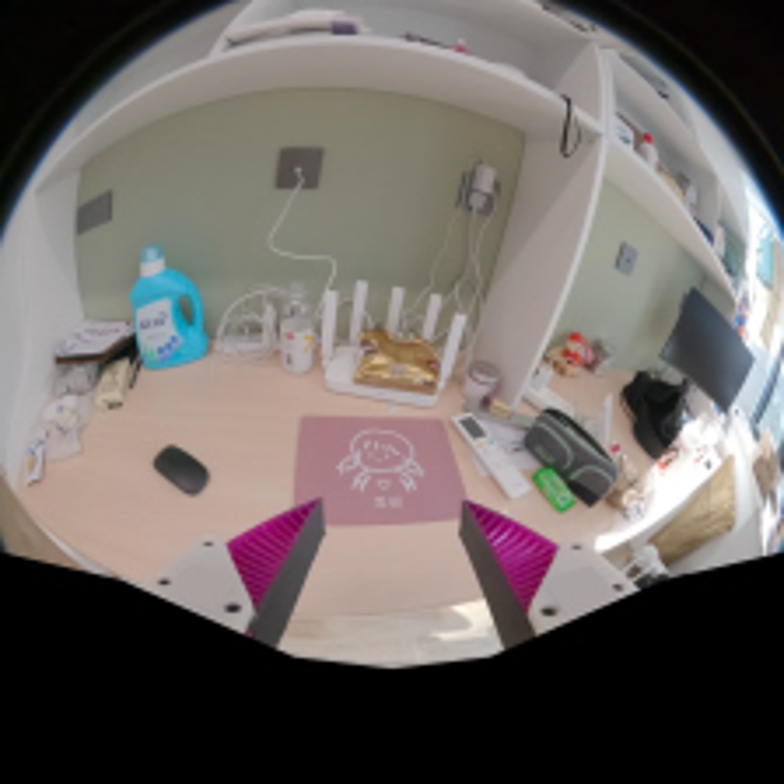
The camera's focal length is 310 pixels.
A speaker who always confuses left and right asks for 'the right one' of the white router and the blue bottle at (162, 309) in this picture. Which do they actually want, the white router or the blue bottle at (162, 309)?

the blue bottle

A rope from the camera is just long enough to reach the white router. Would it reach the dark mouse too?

yes

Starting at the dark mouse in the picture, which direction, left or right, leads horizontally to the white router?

right

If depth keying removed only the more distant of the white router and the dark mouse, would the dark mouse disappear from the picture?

no

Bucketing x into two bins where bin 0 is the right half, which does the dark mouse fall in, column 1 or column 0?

column 1

